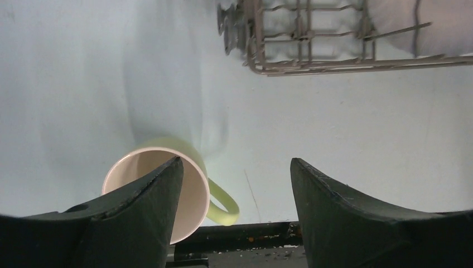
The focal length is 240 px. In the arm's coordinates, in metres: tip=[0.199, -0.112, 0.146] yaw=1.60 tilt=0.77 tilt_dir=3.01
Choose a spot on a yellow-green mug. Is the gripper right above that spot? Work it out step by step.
Yellow-green mug: pixel (199, 187)
Where the gripper would land: (217, 134)
Gap right in the image ≈ -0.022 m
Gap up in the image ≈ -0.033 m
Image right, in the arm's axes = (cos(yaw), sin(yaw)) = (cos(1.60), sin(1.60)) = (-0.029, 1.000)
Image up, in the arm's axes = (-sin(yaw), cos(yaw)) = (-1.000, -0.029)
Move = gap right × image right + gap up × image up = -0.022 × (-0.029, 1.000) + (-0.033) × (-1.000, -0.029) = (0.034, -0.021) m
New position = tip + move = (0.199, -0.112) + (0.034, -0.021) = (0.233, -0.133) m
Distance to move = √(0.034² + (-0.021)²) = 0.040 m
Lined up (within 0.02 m)? 0.040 ≥ 0.02, so no
